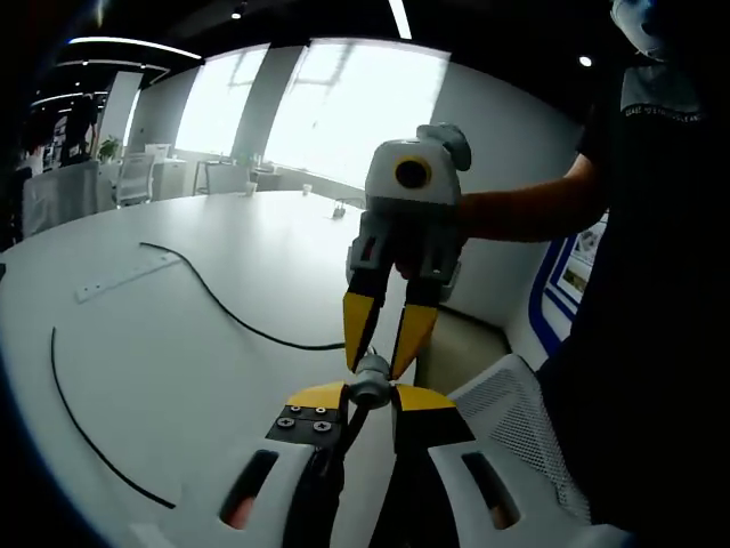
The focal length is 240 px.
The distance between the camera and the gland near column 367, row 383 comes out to 11 centimetres.
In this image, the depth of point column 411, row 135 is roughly 223 centimetres.
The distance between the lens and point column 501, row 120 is 183 centimetres.
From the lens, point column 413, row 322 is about 15 centimetres away.
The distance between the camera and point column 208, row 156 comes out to 287 centimetres.
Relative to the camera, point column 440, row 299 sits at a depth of 17 centimetres.
